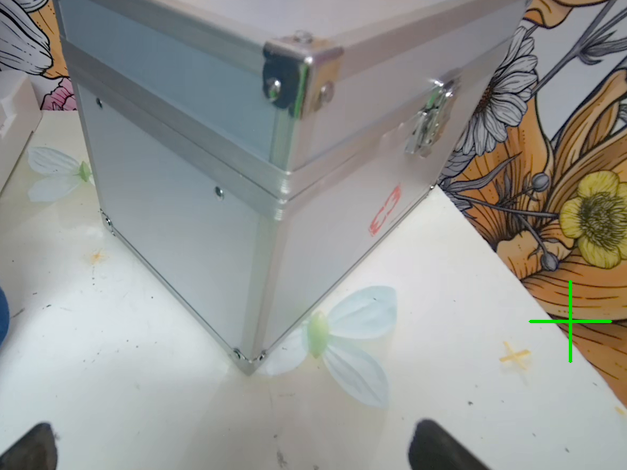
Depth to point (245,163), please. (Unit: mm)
123 millimetres
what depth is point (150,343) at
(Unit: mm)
196 millimetres
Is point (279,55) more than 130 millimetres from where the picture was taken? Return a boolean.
false
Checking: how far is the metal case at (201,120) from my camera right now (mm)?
127 millimetres
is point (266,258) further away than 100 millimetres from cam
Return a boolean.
true
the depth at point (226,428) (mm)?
179 millimetres
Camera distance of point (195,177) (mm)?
145 millimetres
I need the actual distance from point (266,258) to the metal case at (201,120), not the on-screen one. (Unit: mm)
56 millimetres
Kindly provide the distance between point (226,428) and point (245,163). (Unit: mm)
131 millimetres
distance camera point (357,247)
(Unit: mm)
244 millimetres
